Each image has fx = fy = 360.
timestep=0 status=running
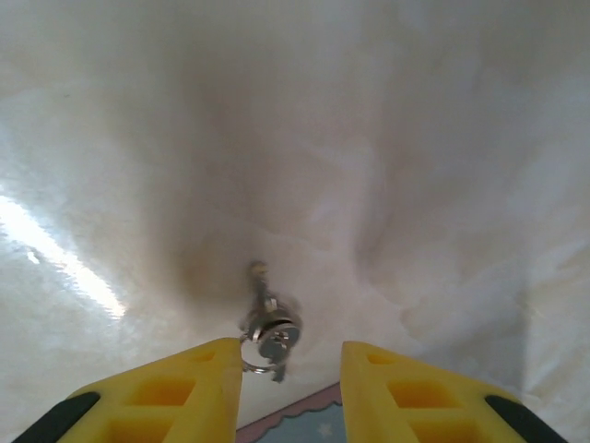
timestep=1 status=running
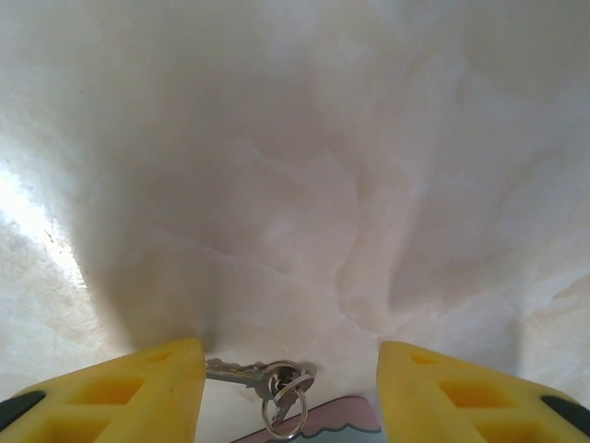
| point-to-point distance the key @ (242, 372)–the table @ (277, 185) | 6.1 cm |
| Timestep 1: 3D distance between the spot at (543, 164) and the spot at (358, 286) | 5.5 cm |
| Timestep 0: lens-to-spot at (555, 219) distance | 11.9 cm |
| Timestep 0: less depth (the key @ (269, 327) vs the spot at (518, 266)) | the key @ (269, 327) |
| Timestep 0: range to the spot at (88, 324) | 9.2 cm |
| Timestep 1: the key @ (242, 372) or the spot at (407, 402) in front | the spot at (407, 402) |
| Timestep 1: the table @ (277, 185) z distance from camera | 7.5 cm |
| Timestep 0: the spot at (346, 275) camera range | 10.7 cm |
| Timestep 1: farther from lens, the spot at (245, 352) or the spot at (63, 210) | the spot at (245, 352) |
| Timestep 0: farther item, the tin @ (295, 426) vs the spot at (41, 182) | the tin @ (295, 426) |
